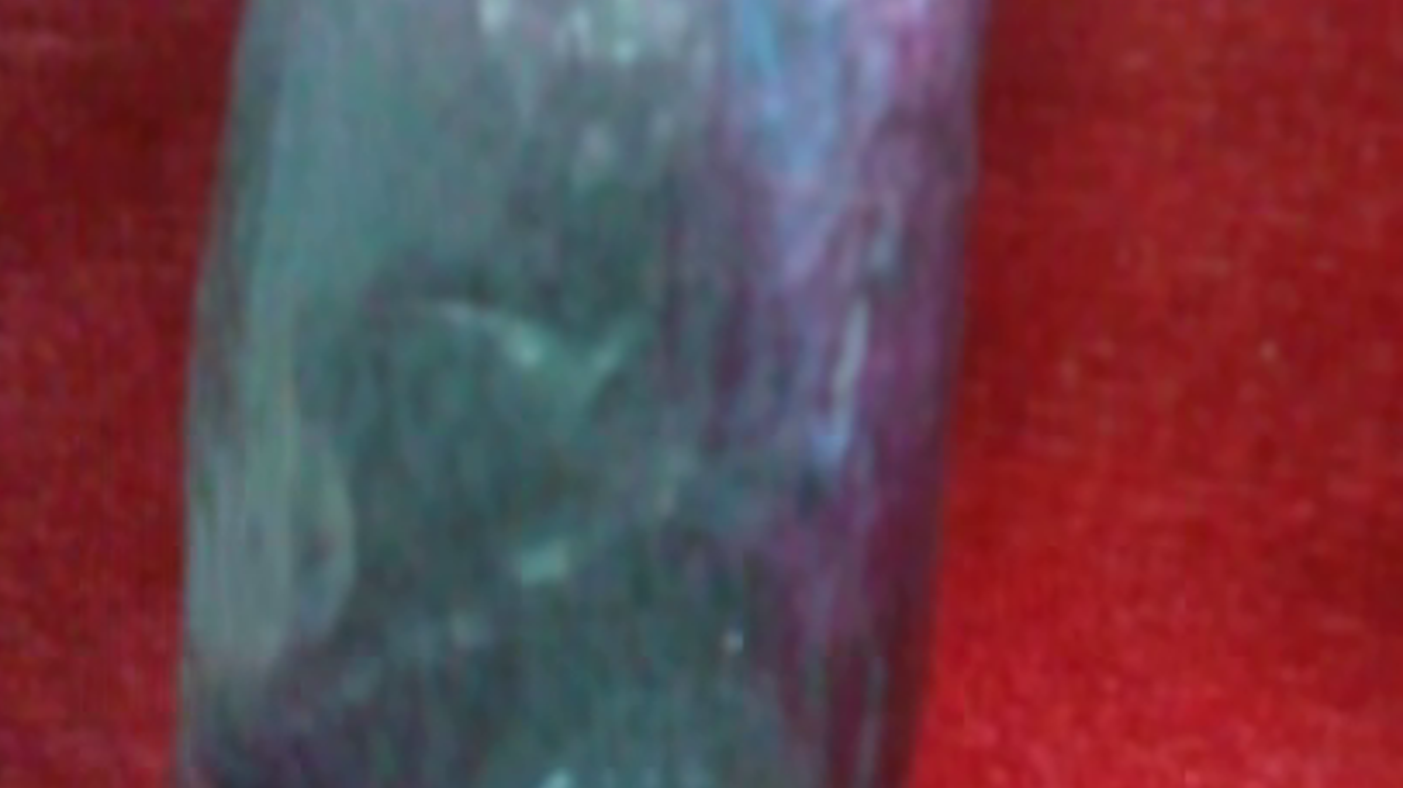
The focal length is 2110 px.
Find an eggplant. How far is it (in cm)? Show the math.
Position in the image: (589, 385)
Edges: (196, 339), (943, 403)
Size in the image = √((943 - 196)² + (403 - 339)²) = 750 px
Real size ≈ 4.0 cm
Distance from the camera = focal length × real size / size in the image = 2110 × 4.0 / 750 = 11.3 cm
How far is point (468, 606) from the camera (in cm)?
11.0
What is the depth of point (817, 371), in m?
0.11
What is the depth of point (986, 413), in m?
0.14
